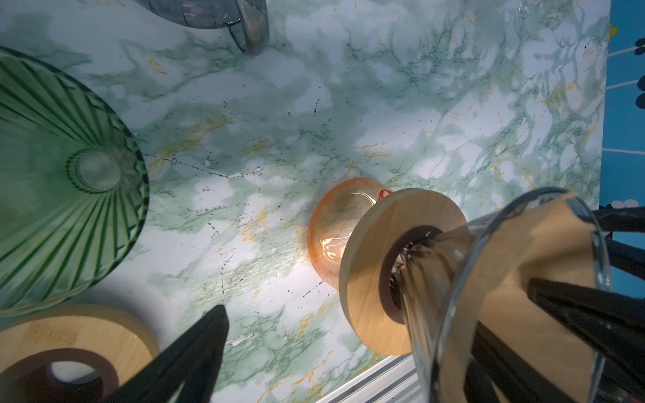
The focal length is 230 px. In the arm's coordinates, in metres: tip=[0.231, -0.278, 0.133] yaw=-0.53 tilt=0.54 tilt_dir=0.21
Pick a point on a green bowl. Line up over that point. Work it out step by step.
Green bowl: at (72, 174)
Spot straight below the gripper: (279, 231)
Offset right in the picture ≈ -0.129 m
Offset up in the picture ≈ 0.053 m
Picture right, in the arm's axes = (cos(yaw), sin(yaw)) = (cos(-0.53), sin(-0.53)) = (0.863, -0.506)
Picture up, in the arm's axes = (-sin(yaw), cos(yaw)) = (0.506, 0.863)
Move = offset right × picture right + offset up × picture up = -0.129 × (0.863, -0.506) + 0.053 × (0.506, 0.863) = (-0.085, 0.111) m
New position = tip + move = (0.231, -0.278) + (-0.085, 0.111) = (0.146, -0.167) m
Distance to move = √((-0.085)² + 0.111²) = 0.140 m
Lined up to begin with (within 0.02 m)? 0.140 ≥ 0.02, so no
